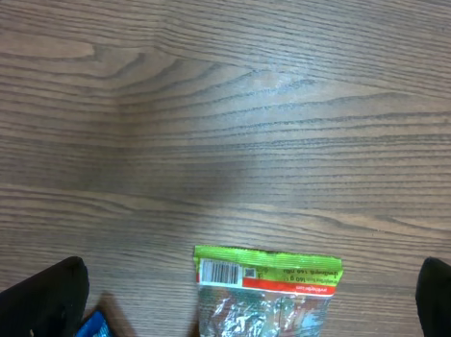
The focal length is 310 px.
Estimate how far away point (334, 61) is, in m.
0.274
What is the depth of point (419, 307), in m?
0.086
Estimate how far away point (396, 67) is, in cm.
28.2
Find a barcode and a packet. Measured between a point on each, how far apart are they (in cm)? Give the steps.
Barcode: at (219, 273), depth ≈ 29.5 cm
Packet: at (266, 289), depth ≈ 30.4 cm
Difference across the image ≈ 4.9 cm
Depth difference = 30.4 − 29.5 = 0.9 cm
Straight-line distance = √(difference across the image² + depth difference²) = √(4.9² + 0.9²) = 5.0 cm
